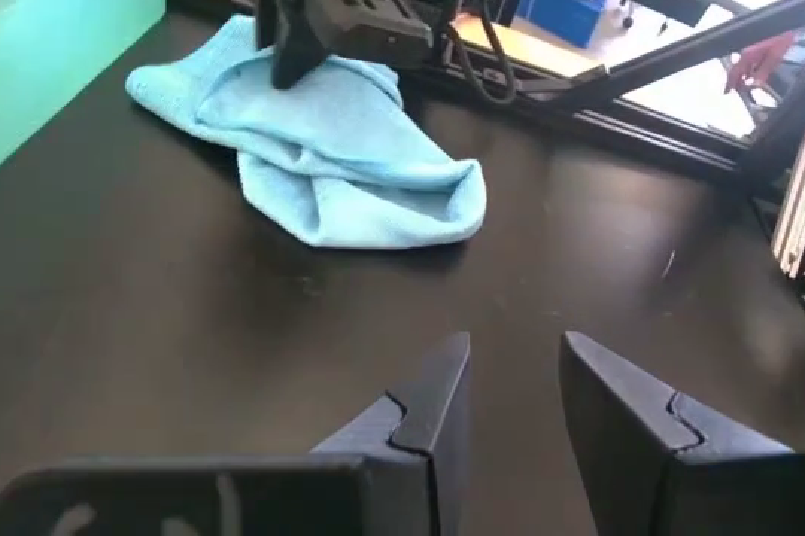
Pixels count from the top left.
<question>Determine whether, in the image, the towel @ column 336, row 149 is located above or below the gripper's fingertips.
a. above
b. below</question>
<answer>a. above</answer>
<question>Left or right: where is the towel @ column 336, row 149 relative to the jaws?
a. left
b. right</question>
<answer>a. left</answer>
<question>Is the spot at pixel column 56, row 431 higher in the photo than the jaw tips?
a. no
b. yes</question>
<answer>a. no</answer>
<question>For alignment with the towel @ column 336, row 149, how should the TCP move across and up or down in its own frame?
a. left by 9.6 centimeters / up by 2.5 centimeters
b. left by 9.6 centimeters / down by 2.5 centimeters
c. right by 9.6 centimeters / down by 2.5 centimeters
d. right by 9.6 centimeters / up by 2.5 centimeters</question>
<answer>a. left by 9.6 centimeters / up by 2.5 centimeters</answer>
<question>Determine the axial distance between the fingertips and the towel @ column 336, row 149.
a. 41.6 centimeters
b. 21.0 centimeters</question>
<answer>b. 21.0 centimeters</answer>
